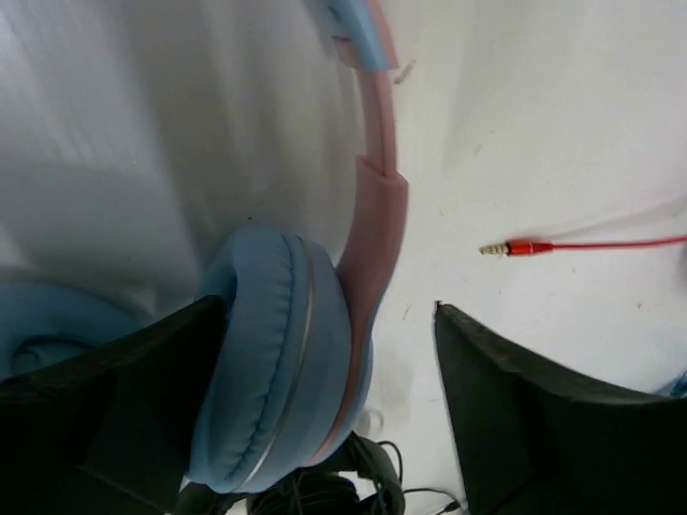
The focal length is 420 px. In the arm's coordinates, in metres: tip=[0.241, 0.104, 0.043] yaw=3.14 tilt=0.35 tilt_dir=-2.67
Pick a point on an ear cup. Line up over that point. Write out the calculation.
Ear cup: at (275, 392)
Spot straight below the gripper: (326, 308)
Gap right in the picture ≈ -0.024 m
Gap up in the picture ≈ 0.009 m, ignoring height (the point only appears below the landing spot because of the viewpoint)
Picture right, in the arm's axes = (cos(yaw), sin(yaw)) = (cos(3.14), sin(3.14)) = (-1.000, 0.002)
Picture up, in the arm's axes = (-sin(yaw), cos(yaw)) = (-0.002, -1.000)
Move = gap right × picture right + gap up × picture up = -0.024 × (-1.000, 0.002) + 0.009 × (-0.002, -1.000) = (0.024, -0.009) m
Target = tip + move = (0.241, 0.104) + (0.024, -0.009) = (0.265, 0.095) m
Length of the move = √(0.024² + (-0.009)²) = 0.026 m
Already lined up (within 0.02 m)? 0.026 ≥ 0.02, so no
